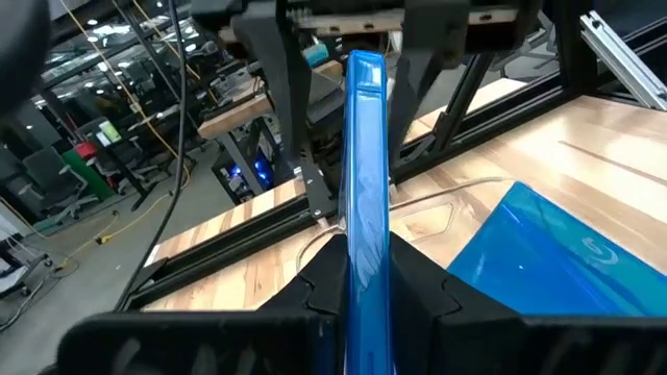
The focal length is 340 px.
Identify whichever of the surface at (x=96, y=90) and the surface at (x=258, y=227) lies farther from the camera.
The surface at (x=96, y=90).
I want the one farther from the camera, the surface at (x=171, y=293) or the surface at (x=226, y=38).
The surface at (x=171, y=293).
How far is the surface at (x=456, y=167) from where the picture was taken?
Roughly 46.7 cm.
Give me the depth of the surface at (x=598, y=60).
Roughly 45.8 cm.
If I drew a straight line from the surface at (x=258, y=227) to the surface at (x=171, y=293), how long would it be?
Roughly 16.1 cm.
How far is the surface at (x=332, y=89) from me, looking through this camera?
Roughly 42.2 cm.
